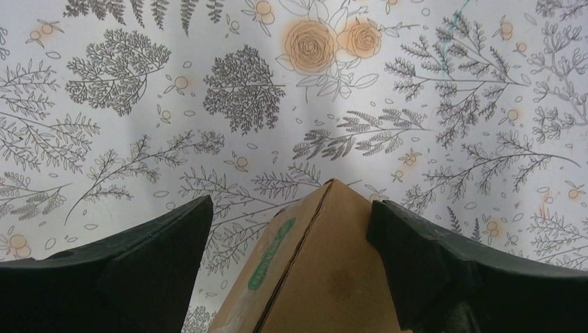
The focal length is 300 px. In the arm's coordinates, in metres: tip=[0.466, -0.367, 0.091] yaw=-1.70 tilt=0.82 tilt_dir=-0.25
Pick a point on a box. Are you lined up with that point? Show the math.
Box: at (311, 286)
Going straight down, the gripper lands at: (280, 187)
Error right in the picture ≈ 0.004 m
Error up in the picture ≈ -0.024 m
Picture right, in the arm's axes = (cos(yaw), sin(yaw)) = (cos(-1.70), sin(-1.70)) = (-0.129, -0.992)
Picture up, in the arm's axes = (-sin(yaw), cos(yaw)) = (0.992, -0.129)
Move = error right · picture right + error up · picture up = 0.004 · (-0.129, -0.992) + (-0.024) · (0.992, -0.129) = (-0.024, -0.001) m
Goal = tip + move = (0.466, -0.367) + (-0.024, -0.001) = (0.442, -0.368) m
Distance to move = √((-0.024)² + (-0.001)²) = 0.024 m
Lined up (within 0.02 m)? 0.024 ≥ 0.02, so no
